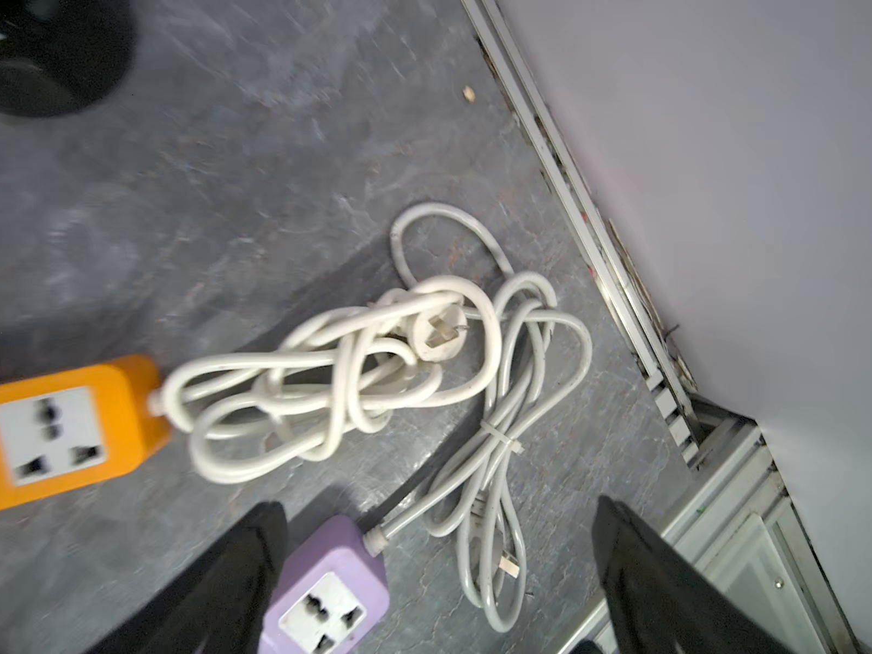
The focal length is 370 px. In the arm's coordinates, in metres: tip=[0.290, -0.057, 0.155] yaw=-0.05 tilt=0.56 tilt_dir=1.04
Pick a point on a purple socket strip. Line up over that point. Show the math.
Purple socket strip: at (329, 589)
Spot straight below the gripper: (379, 424)
Offset right in the image ~ -0.025 m
Offset up in the image ~ -0.082 m
Image right, in the arm's axes = (cos(yaw), sin(yaw)) = (cos(-0.05), sin(-0.05)) = (0.999, -0.050)
Image up, in the arm's axes = (-sin(yaw), cos(yaw)) = (0.050, 0.999)
Move = offset right * image right + offset up * image up = -0.025 * (0.999, -0.050) + (-0.082) * (0.050, 0.999) = (-0.029, -0.081) m
Target = tip + move = (0.290, -0.057) + (-0.029, -0.081) = (0.261, -0.138) m
Distance to move = sqrt((-0.029)**2 + (-0.081)**2) = 0.086 m
Lined up to begin with (within 0.02 m)? 0.086 >= 0.02, so no
